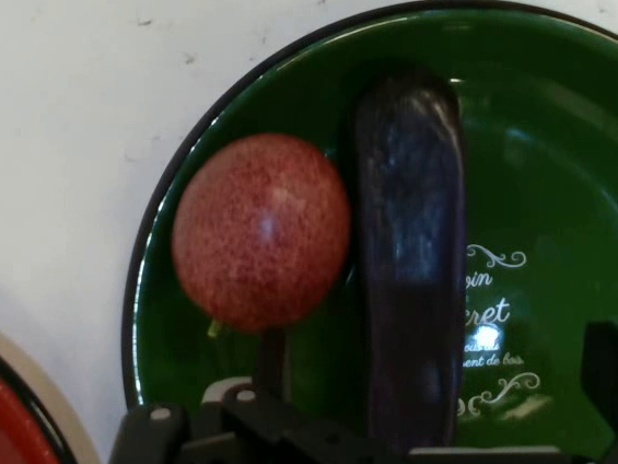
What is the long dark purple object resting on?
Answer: It is resting on a green plate with a black rim.
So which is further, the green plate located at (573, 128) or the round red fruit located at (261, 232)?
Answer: The green plate
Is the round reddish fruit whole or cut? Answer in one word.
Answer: Whole
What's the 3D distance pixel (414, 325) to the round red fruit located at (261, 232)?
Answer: About 5.8 cm
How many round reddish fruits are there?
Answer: There is one round reddish fruit.
